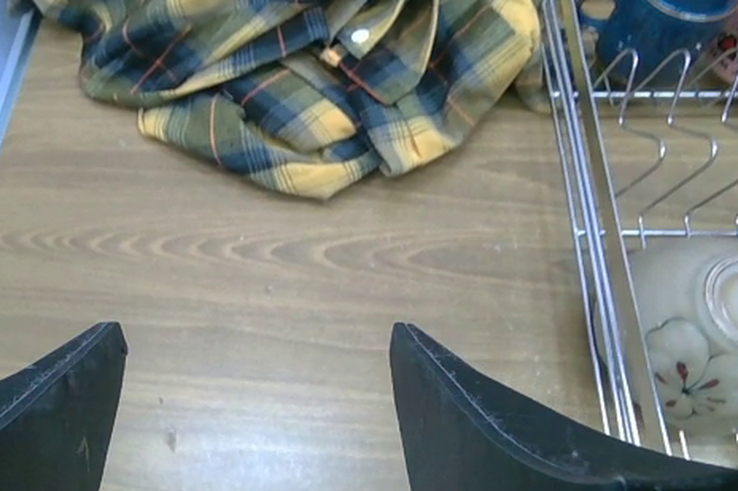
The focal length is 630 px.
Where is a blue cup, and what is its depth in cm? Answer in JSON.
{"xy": [671, 8], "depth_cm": 37.7}
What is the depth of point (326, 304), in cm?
41.3
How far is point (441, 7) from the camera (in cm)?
45.0
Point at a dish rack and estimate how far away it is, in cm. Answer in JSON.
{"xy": [679, 162], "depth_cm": 43.9}
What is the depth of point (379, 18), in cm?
44.0
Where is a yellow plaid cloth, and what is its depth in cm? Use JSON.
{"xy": [312, 30], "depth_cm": 44.6}
